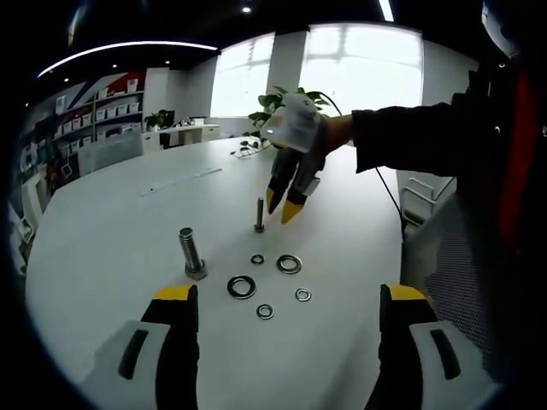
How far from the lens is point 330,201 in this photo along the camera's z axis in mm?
456

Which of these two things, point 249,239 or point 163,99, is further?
point 163,99

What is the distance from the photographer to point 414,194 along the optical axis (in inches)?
44.77

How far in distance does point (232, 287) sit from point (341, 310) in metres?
0.14

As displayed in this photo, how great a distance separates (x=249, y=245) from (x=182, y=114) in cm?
597.4

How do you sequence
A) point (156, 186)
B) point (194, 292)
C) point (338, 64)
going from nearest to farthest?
point (194, 292), point (156, 186), point (338, 64)

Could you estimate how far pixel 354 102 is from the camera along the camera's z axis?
2.10 metres

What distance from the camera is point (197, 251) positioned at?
193 millimetres

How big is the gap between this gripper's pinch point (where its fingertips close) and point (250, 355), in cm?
8.9

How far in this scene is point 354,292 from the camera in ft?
0.69

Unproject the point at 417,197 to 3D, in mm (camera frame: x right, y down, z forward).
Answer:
(1112, -93, 1209)

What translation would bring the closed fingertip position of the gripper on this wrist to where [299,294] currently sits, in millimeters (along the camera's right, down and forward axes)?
(15, 46, 88)

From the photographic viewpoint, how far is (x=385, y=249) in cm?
29.4

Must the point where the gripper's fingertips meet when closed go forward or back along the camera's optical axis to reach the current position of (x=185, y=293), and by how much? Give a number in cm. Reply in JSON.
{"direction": "back", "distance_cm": 3.9}

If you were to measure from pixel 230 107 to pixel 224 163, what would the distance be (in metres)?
3.59

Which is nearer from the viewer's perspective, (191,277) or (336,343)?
(336,343)

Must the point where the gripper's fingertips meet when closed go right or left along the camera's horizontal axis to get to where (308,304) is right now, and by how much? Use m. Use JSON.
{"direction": "right", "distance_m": 0.025}

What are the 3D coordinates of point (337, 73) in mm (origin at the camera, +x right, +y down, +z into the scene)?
(780, -1983, 2029)

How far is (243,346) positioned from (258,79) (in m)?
3.81

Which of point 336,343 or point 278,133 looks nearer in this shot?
point 336,343

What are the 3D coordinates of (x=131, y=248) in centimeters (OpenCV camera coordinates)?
(-25.2, 6.5, 21.4)

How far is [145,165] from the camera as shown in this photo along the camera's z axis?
1.993ft

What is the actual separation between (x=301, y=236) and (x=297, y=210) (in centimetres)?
5.2

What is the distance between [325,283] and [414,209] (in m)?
1.32

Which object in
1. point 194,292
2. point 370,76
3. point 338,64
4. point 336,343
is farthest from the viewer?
point 338,64

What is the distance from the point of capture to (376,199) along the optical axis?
0.51 m

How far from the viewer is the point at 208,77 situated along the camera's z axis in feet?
11.29
